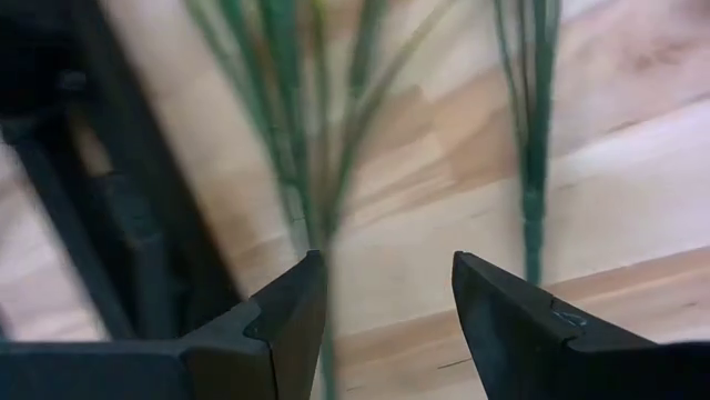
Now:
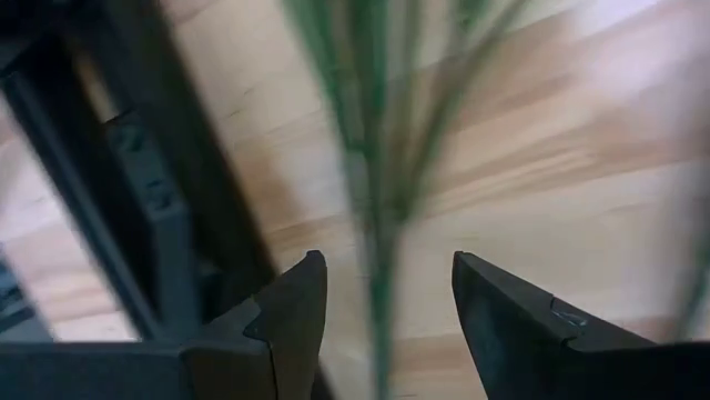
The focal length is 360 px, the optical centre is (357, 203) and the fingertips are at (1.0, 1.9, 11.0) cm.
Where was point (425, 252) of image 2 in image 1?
[349, 262]
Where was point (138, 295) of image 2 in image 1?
[121, 317]
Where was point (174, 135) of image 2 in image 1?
[153, 180]
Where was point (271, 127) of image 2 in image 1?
[227, 171]
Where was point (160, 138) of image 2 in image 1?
[143, 183]
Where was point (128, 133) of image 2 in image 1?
[117, 181]
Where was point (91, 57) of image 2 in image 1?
[90, 127]
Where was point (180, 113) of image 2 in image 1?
[158, 165]
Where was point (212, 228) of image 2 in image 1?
[183, 252]
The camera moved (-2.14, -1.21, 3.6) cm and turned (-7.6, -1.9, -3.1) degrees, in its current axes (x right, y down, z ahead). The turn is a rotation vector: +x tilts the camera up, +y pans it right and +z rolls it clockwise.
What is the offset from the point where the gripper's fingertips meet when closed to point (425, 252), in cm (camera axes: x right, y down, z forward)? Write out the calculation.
In image 1: (349, 262)
Lens distortion: small
Corrected for the turn = (349, 262) rotated by (7.6, 1.9, 3.1) degrees = (359, 214)
Shift in x = 359 - 425 = -66 px
Pixels from centre = 359 - 357 = 2 px
Depth = (focal length * move right - pixels from centre * move ahead) / shift = (360 * (-2.14) - 2 * 3.6) / (-66) = (-770.4 - 7.2) / (-66) = -777.6 / (-66) = 11.8 cm
Right of the camera = (x - centre x) * depth / focal length = (425 - 357) * 11.8 / 360 = 2.2 cm
Down from the camera = (y - centre y) * depth / focal length = (252 - 203) * 11.8 / 360 = 1.6 cm
Offset = (right, down, depth) - fingertips = (2.2, 1.6, 11.8) - (1.0, 1.9, 11.0) = (1.2, -0.3, 0.8) cm
If I closed now, would that point be between the fingertips? maybe
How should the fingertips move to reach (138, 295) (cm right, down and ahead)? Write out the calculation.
In image 1: (121, 317)
Lens distortion: small
Corrected for the turn = (121, 317) rotated by (7.6, 1.9, 3.1) degrees = (140, 253)
Shift in y = 253 - 295 = -42 px
Pixels from centre = 253 - 203 = 50 px
Depth = (focal length * move down - pixels from centre * move ahead) / shift = (360 * (-1.21) - 50 * 3.6) / (-42) = (-435.6 - 180) / (-42) = -615.6 / (-42) = 14.7 cm
Right of the camera ≈ -9.1 cm
Down from the camera ≈ 3.8 cm
Offset = (right, down, depth) - fingertips = (-9.1, 3.8, 14.7) - (1.0, 1.9, 11.0) = (-10.1, 1.9, 3.7) cm
If I closed now, would that point be between the fingertips? no
